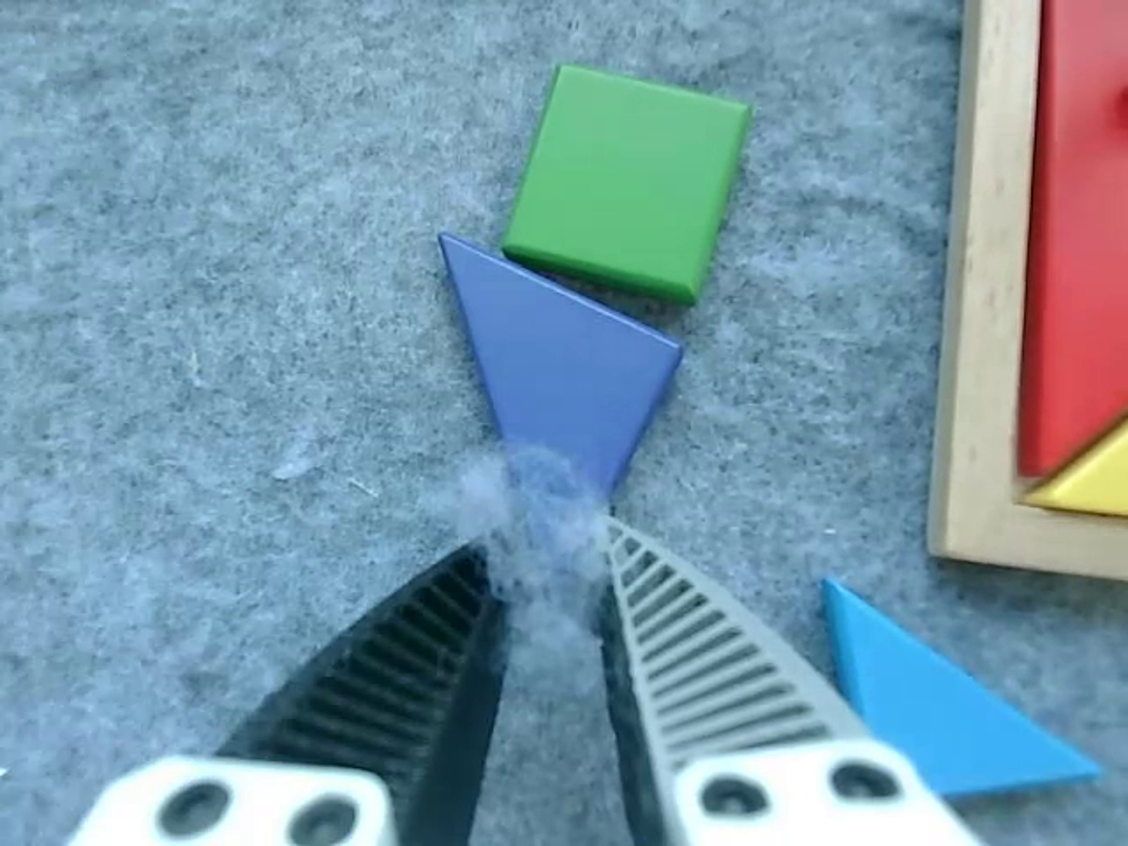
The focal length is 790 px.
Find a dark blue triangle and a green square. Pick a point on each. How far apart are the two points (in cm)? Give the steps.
Dark blue triangle: pixel (564, 362), depth ≈ 13.1 cm
Green square: pixel (624, 178), depth ≈ 13.3 cm
Gap across the image ≈ 3.2 cm
Depth gap = 13.3 - 13.1 = 0.2 cm
Straight-line distance = √(gap across the image² + depth gap²) = √(3.2² + 0.2²) = 3.2 cm
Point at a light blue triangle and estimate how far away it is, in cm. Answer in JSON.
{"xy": [935, 697], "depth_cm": 11.7}
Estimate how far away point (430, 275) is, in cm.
14.4
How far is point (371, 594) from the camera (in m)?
0.137
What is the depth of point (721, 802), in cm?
7.3
